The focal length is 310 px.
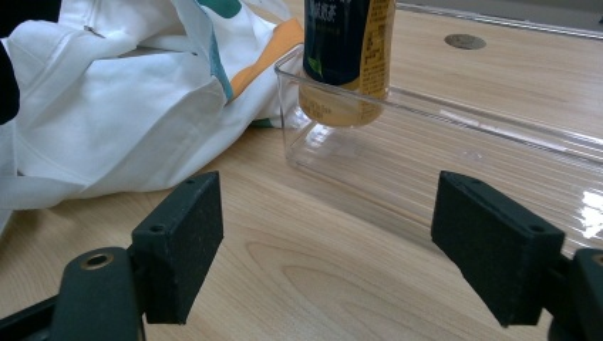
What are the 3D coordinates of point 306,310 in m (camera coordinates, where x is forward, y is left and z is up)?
(0.162, -0.003, -0.074)

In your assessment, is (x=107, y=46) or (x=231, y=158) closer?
(x=231, y=158)

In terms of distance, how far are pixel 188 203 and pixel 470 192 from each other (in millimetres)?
74

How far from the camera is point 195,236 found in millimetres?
76

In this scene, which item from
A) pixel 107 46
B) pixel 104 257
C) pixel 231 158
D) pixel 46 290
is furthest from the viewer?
pixel 107 46

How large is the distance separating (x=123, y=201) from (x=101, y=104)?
106 mm

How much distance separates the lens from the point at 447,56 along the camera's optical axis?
0.367 meters

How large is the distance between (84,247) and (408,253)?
202 mm

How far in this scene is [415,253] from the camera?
184 mm

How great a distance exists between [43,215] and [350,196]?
0.707ft

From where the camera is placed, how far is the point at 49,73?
27.1 centimetres

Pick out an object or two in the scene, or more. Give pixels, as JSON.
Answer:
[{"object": "tray", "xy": [498, 164]}]

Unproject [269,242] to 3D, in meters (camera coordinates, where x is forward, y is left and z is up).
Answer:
(0.194, 0.020, -0.045)

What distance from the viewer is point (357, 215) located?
20.6cm

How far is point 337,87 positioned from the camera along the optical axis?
0.588 feet

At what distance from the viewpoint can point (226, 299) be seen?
168 millimetres

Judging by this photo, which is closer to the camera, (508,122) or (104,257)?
(104,257)

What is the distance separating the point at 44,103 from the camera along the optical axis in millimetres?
277
